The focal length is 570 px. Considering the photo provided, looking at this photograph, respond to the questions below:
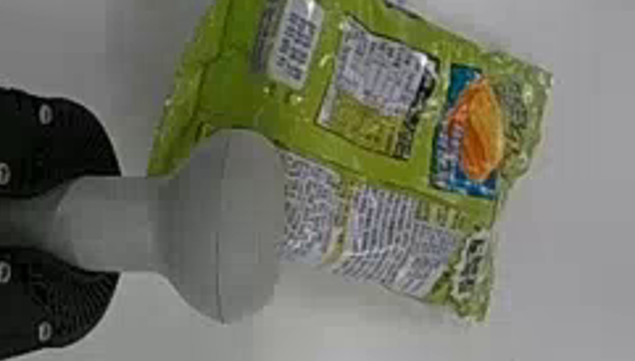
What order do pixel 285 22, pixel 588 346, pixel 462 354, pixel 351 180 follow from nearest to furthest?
pixel 285 22, pixel 351 180, pixel 462 354, pixel 588 346

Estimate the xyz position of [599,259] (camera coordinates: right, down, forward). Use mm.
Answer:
(225, 64, 463)

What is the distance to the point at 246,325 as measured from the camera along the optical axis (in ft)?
1.067

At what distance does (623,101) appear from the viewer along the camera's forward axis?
0.460 metres

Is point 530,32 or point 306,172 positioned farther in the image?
point 530,32

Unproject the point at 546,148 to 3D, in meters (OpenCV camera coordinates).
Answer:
(0.166, -0.022, 0.425)

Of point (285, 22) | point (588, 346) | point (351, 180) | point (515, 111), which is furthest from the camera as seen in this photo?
point (588, 346)

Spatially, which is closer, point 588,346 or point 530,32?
point 530,32

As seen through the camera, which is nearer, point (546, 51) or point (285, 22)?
point (285, 22)

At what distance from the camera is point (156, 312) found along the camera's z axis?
0.300m

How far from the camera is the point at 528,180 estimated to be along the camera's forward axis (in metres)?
0.419

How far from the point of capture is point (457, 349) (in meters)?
0.401

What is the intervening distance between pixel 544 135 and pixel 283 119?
233mm

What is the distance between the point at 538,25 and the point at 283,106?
0.232 m

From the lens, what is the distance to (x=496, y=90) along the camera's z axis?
337 mm

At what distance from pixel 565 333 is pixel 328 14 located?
0.327 meters

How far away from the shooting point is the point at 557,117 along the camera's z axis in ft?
1.401

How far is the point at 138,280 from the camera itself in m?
0.294

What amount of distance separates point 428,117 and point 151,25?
0.499ft

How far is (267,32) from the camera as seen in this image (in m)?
0.266

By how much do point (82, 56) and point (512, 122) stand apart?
242mm

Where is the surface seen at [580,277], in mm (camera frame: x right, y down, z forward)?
(207, 77, 454)

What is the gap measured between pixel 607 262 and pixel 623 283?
1.13 inches
